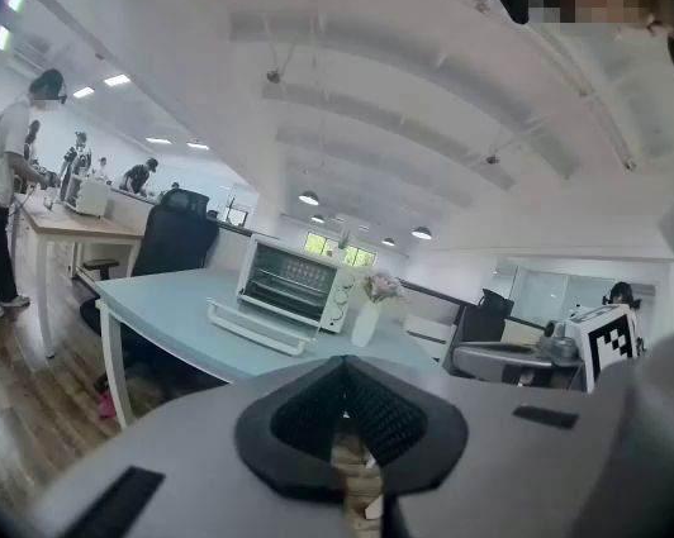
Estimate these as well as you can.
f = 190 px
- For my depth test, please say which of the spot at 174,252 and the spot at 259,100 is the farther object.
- The spot at 259,100
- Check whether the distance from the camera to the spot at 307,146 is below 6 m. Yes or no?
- Yes
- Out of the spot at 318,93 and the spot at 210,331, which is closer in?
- The spot at 210,331
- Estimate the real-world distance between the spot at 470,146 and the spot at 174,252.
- 4.12 m
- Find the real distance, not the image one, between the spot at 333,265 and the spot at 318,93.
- 3.47 m
